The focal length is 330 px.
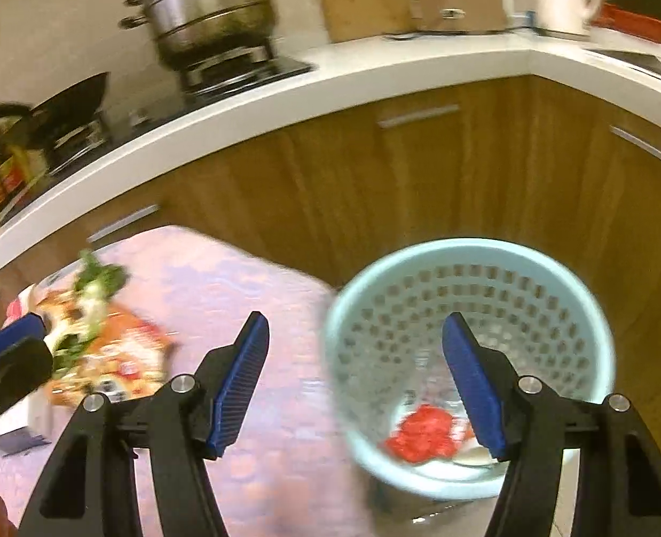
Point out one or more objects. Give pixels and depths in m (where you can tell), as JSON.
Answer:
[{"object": "white counter", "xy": [360, 74], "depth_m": 0.390}, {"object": "light blue perforated basket", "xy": [466, 309]}, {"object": "steamer pot", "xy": [210, 5], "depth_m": 0.423}]

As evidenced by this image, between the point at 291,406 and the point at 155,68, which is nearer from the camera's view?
the point at 291,406

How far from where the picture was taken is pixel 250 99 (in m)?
0.382

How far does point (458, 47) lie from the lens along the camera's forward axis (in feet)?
1.457

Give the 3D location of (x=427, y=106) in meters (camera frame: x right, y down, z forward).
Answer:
(0.150, -0.253, 0.453)

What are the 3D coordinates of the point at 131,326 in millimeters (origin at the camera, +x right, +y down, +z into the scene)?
(-170, 52, 241)

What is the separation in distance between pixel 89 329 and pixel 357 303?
27.2 cm

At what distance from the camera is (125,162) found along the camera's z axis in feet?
1.226

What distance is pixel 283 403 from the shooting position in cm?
20.5

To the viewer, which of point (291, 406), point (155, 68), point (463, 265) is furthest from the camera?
point (155, 68)

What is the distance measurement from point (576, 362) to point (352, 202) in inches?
16.06

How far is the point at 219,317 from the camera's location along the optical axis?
26.8 cm

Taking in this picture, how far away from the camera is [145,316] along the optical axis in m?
0.288

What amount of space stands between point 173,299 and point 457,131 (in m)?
0.495

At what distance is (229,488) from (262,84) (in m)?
0.493

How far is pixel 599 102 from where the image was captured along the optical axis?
12.82 inches

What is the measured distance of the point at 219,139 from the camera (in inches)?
15.75

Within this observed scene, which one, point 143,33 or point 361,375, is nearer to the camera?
point 361,375
